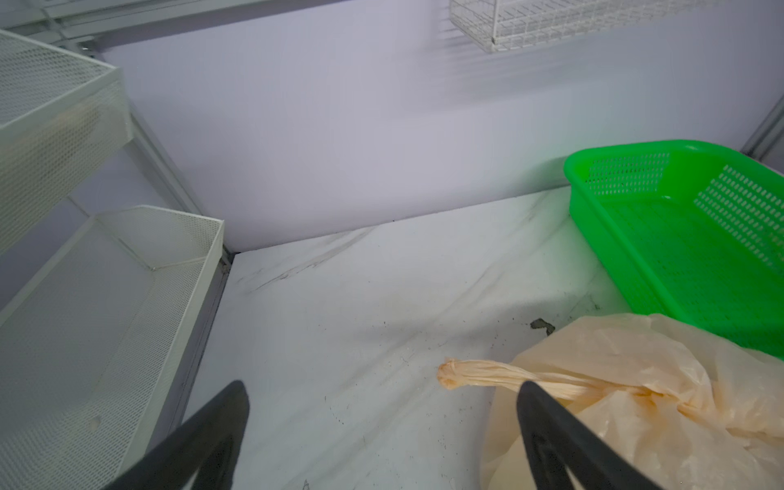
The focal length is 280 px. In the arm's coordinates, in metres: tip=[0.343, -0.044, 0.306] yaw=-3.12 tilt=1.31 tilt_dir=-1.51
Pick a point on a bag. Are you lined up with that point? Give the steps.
Bag: pixel (679, 397)
Where the gripper would land if lowered vertically: below the picture
Offset right in the picture ~ 0.186 m
Offset up in the picture ~ 0.035 m
Picture right, in the arm's axes = (cos(yaw), sin(yaw)) = (cos(-3.12), sin(-3.12)) = (-1.000, -0.022)
Picture up, in the arm's axes = (-sin(yaw), cos(yaw)) = (0.022, -1.000)
Move = offset right * picture right + offset up * picture up = 0.186 * (-1.000, -0.022) + 0.035 * (0.022, -1.000) = (-0.185, -0.039) m
Target = tip + move = (0.343, -0.044) + (-0.185, -0.039) = (0.158, -0.083) m
Distance to move = sqrt((-0.185)**2 + (-0.039)**2) = 0.189 m
Lined up (within 0.02 m)? 0.189 >= 0.02, so no
